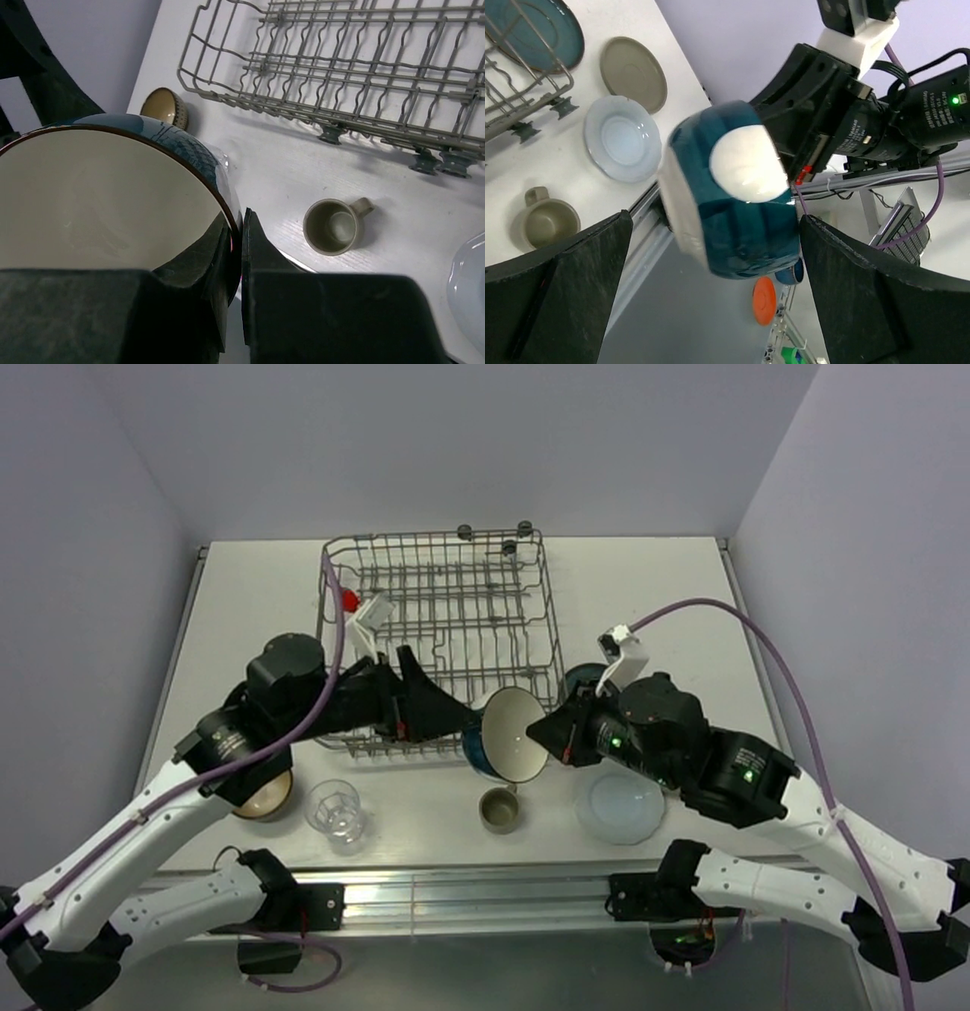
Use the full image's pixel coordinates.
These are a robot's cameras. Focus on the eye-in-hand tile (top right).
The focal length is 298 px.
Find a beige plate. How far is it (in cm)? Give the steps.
Location: (633, 74)
Endpoints: (600, 55), (666, 89)
Apparent span = √((666 − 600)² + (89 − 55)²) = 74 px
True span ≈ 14.0 cm
Distance = focal length × true span ÷ apparent span = 298 × 14.0 ÷ 74 = 56.4 cm
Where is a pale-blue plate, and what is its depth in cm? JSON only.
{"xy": [622, 139], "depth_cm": 50.5}
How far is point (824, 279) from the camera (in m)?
0.113
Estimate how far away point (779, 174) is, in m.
0.141
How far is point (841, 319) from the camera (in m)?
0.095
